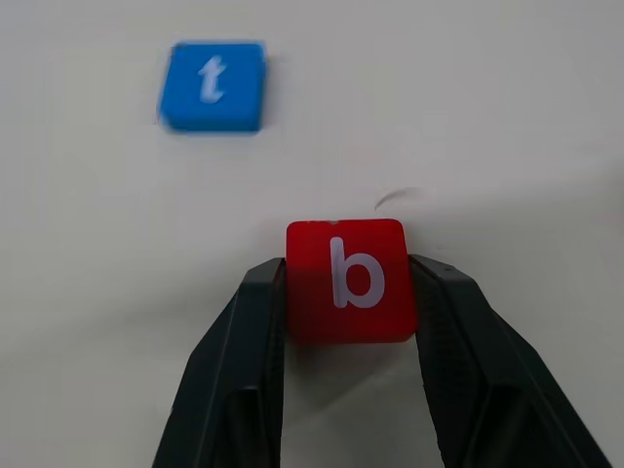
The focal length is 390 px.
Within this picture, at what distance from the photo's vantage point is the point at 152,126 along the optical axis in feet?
0.45

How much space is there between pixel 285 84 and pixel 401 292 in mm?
92

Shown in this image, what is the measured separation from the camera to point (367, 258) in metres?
0.10

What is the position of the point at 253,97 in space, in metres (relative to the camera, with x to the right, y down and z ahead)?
(-0.018, -0.046, 0.129)

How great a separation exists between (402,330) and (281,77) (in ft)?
0.34

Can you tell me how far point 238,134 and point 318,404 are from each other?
0.298ft

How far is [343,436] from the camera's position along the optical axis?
0.10m

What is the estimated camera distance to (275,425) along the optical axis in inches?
2.70

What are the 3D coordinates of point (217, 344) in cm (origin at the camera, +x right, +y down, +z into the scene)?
(-1.6, 1.9, 6.7)

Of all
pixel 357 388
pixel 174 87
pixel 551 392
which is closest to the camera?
pixel 551 392

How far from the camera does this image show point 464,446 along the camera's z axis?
6.8 cm

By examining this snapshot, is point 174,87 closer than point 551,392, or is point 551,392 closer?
point 551,392

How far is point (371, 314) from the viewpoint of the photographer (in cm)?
9.0

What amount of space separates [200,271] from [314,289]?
0.04m

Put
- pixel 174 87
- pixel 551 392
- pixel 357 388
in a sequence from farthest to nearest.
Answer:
pixel 174 87 → pixel 357 388 → pixel 551 392

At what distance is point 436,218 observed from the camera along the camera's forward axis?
12.4cm

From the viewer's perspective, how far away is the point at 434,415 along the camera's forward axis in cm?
7.9

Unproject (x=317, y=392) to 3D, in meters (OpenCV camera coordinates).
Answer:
(0.003, 0.042, 0.102)

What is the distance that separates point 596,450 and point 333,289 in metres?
0.05

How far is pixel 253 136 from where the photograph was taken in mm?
135

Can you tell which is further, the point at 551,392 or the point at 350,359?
the point at 350,359

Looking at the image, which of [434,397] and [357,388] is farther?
[357,388]
